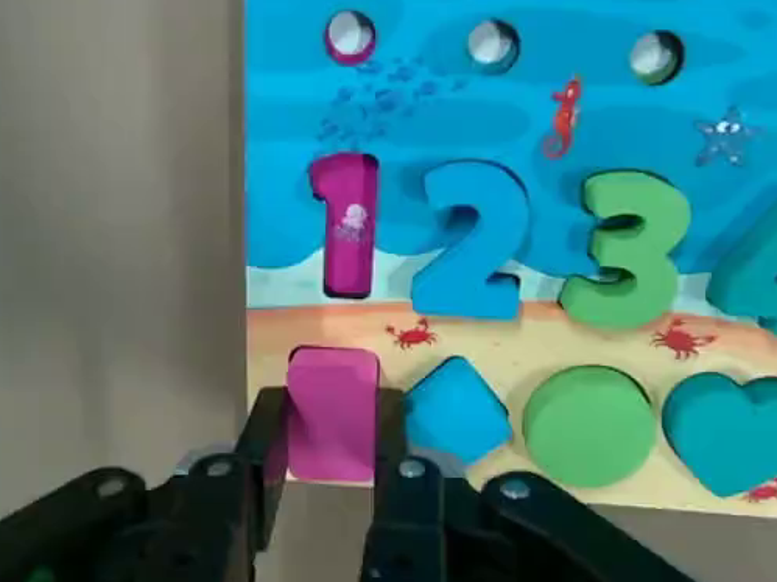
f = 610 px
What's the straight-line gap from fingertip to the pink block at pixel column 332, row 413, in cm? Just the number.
1.4
